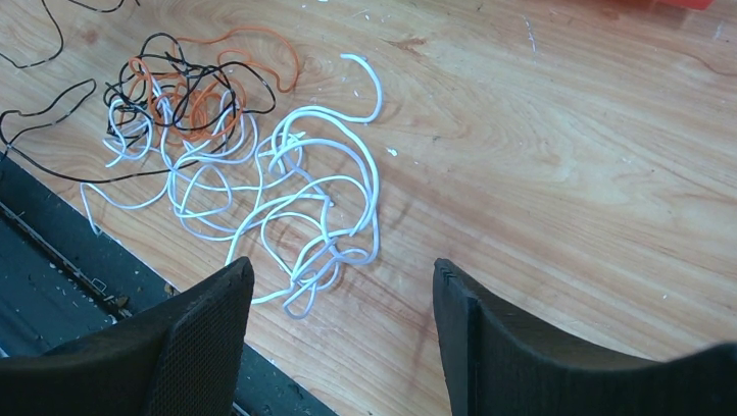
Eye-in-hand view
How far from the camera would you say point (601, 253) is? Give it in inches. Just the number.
8.4
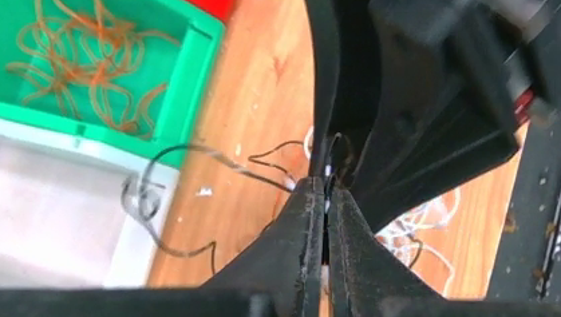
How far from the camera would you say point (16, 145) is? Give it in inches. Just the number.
19.5
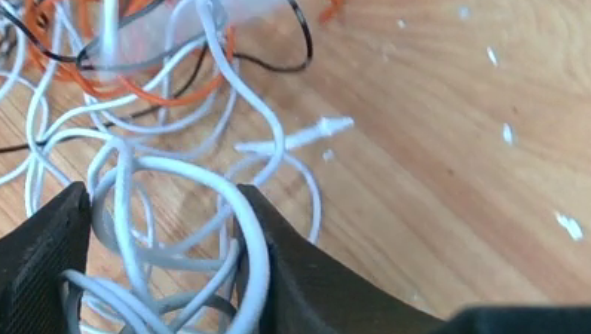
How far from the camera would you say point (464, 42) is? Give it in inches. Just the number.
7.0
